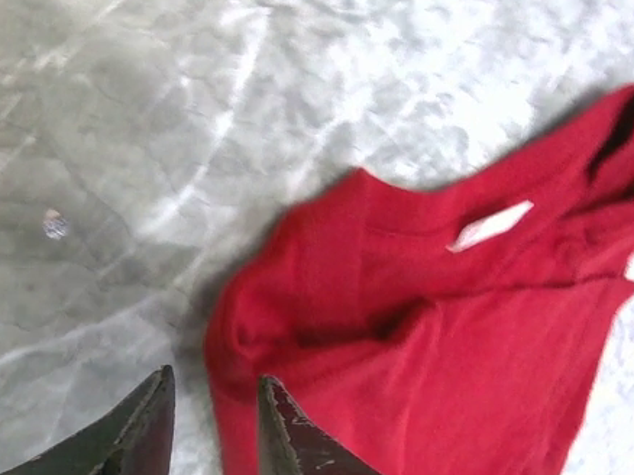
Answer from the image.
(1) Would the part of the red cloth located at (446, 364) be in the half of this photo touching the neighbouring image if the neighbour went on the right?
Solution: yes
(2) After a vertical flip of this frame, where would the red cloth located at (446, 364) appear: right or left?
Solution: right
